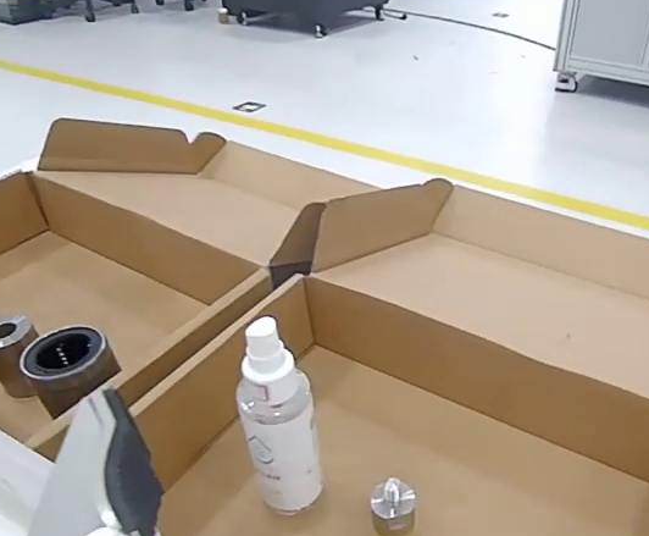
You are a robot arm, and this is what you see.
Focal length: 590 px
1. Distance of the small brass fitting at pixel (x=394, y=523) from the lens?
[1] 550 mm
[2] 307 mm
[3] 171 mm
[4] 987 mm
2
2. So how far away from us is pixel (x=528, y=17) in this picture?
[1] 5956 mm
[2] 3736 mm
2
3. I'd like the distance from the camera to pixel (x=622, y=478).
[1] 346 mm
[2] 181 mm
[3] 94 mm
1
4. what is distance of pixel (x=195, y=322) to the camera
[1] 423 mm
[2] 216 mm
1
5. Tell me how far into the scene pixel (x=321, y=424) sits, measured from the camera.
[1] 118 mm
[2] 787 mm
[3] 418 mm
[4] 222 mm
3
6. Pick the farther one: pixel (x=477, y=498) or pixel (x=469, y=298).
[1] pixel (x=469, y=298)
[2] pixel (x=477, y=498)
1
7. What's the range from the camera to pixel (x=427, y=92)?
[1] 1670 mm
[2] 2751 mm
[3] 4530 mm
2
